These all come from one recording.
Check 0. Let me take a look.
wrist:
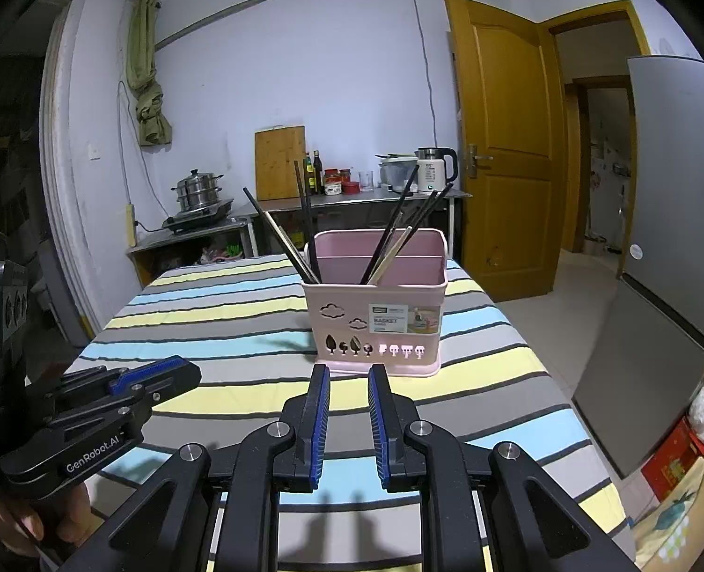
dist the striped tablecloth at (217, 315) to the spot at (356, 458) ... 0.35 metres
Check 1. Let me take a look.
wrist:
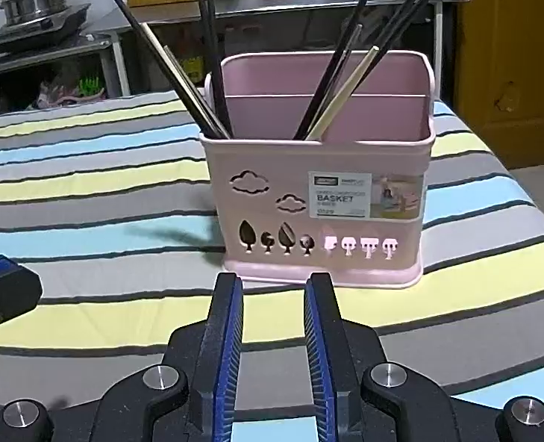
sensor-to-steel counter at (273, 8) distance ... 1.20 metres
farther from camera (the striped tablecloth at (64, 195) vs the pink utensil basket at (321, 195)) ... The striped tablecloth
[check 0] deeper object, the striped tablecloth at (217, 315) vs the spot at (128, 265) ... The spot at (128, 265)
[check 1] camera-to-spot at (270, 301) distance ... 0.31 metres
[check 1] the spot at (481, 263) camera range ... 0.31 metres
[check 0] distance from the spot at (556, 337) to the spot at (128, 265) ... 2.44 metres
